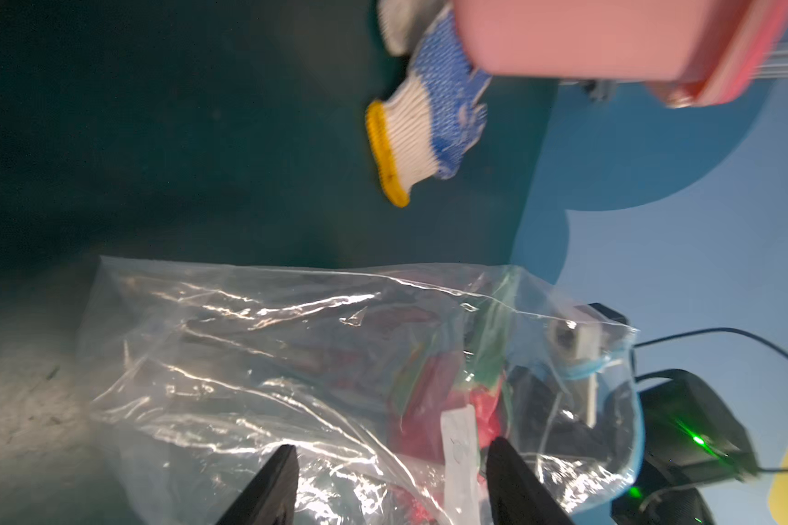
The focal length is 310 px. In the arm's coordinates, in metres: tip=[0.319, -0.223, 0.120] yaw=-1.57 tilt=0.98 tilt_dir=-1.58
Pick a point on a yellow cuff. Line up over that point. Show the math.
Yellow cuff: pixel (385, 152)
Going straight down, the gripper lands at: (209, 319)
Offset right in the image: about 0.127 m
Offset up in the image: about 0.058 m
Image right, in the arm's axes = (cos(yaw), sin(yaw)) = (cos(-1.57), sin(-1.57)) = (0.001, -1.000)
Image up, in the arm's axes = (-sin(yaw), cos(yaw)) = (1.000, 0.001)
Move = offset right * image right + offset up * image up = 0.127 * (0.001, -1.000) + 0.058 * (1.000, 0.001) = (0.058, -0.127) m
Goal = tip + move = (0.319, -0.223) + (0.058, -0.127) = (0.377, -0.350) m
Distance to move = sqrt(0.058^2 + (-0.127)^2) = 0.140 m
Lined up before moving (within 0.02 m)? 0.140 >= 0.02, so no
